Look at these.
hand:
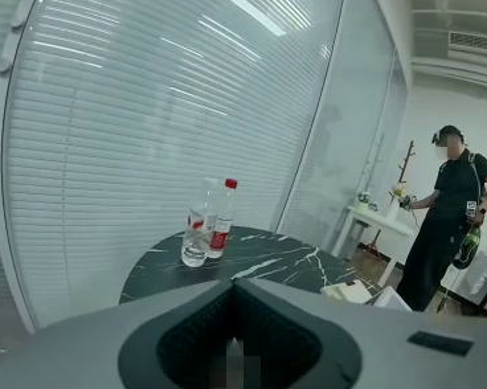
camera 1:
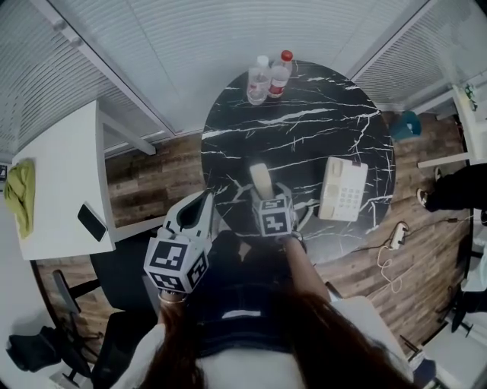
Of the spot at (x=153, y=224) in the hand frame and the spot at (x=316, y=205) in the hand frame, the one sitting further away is the spot at (x=316, y=205) in the hand frame.
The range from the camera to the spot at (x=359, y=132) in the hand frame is 1.33 meters.
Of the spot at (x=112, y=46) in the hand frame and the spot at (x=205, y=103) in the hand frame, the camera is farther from the spot at (x=205, y=103) in the hand frame.
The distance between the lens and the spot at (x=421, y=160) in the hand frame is 2.17 meters.
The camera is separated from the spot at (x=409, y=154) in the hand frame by 2.20 meters.
